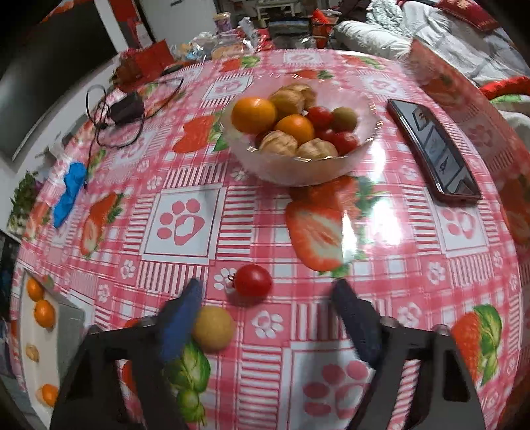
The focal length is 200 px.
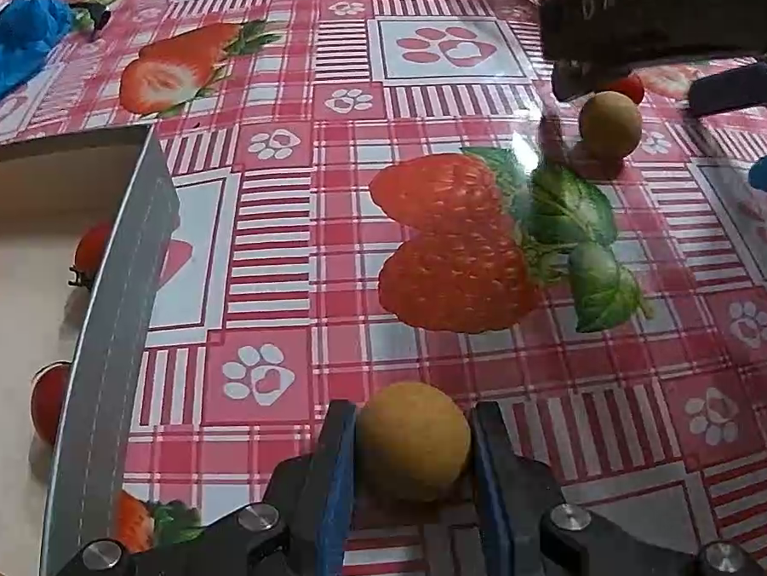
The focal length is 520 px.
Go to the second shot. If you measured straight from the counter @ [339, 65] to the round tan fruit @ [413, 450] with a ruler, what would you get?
Best guess: 18.3cm.
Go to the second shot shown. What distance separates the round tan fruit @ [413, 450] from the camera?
Approximately 9.9cm.
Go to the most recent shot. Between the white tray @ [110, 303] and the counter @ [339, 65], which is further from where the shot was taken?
The counter is more distant.
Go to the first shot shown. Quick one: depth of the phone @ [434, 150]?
Looks like 14.7cm.
